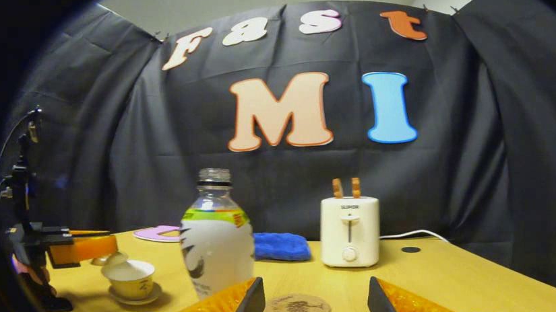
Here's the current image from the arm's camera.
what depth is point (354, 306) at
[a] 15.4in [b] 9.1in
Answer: b
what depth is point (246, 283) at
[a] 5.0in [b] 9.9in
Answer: a
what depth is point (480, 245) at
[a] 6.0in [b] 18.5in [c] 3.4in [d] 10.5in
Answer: b
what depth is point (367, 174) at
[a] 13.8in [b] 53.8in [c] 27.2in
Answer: c
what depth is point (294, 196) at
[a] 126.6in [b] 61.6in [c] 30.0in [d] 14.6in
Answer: c
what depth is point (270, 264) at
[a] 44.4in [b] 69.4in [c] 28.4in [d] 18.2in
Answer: d
